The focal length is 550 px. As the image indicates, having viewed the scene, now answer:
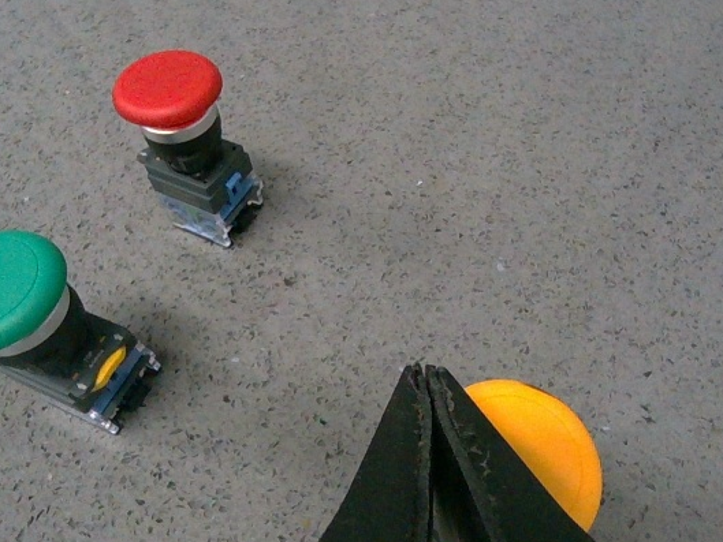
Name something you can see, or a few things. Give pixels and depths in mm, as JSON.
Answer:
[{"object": "yellow button", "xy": [540, 451], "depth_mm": 114}]

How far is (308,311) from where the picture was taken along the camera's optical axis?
0.738 ft

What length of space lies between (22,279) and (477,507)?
0.427 ft

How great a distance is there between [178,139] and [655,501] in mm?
203

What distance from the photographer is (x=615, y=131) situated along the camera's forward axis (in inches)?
10.90

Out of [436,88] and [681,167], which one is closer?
[681,167]

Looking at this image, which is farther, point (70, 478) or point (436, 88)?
point (436, 88)

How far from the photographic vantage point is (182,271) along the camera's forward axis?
0.236m

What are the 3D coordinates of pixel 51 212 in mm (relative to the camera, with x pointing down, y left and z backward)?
(-28, 147, -256)

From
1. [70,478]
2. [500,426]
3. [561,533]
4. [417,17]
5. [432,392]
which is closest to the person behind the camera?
[561,533]

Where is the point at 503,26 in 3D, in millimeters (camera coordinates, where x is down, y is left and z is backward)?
(-150, -87, -329)

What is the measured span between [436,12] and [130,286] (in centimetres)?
24.8

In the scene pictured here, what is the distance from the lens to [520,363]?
0.688 ft

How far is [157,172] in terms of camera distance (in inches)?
8.22

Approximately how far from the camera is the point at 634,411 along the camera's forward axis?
0.650 feet

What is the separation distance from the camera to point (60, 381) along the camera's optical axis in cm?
16.4

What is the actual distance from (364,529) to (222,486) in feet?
0.465

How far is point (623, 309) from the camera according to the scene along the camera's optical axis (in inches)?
8.69
